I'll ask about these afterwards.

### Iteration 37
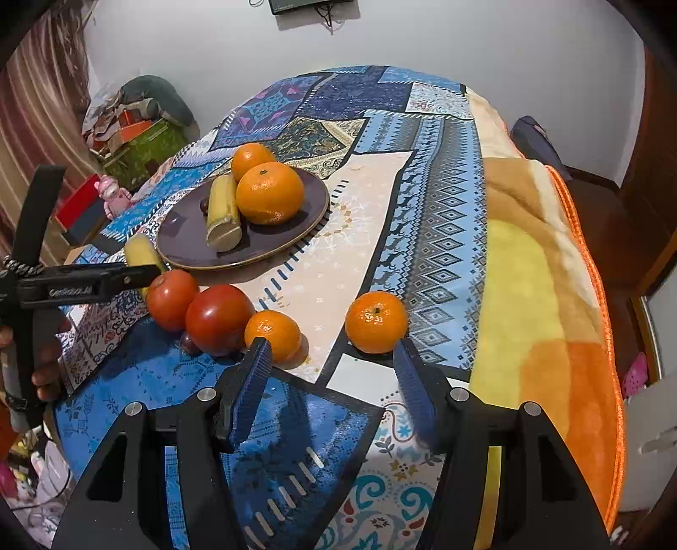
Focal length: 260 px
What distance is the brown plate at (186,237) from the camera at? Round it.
25cm

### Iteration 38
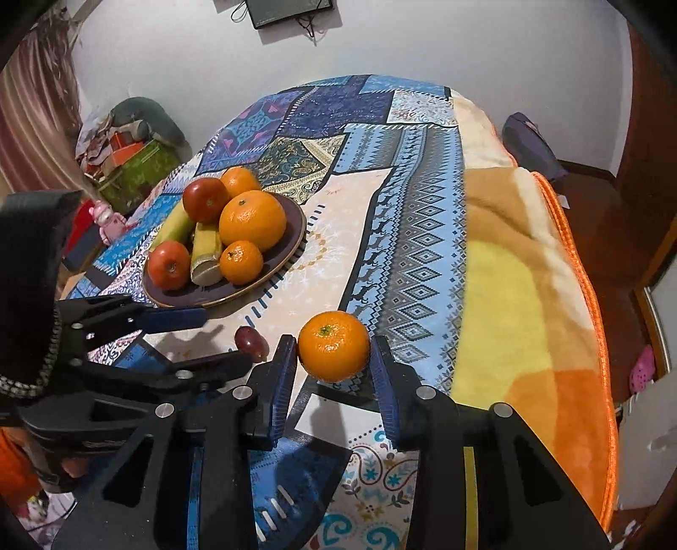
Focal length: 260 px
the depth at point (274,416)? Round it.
7cm
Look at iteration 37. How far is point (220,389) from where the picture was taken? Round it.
8cm
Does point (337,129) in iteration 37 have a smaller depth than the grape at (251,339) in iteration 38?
nope
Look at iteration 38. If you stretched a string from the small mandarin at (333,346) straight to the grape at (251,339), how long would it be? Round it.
8cm
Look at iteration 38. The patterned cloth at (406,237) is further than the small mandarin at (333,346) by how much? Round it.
9cm
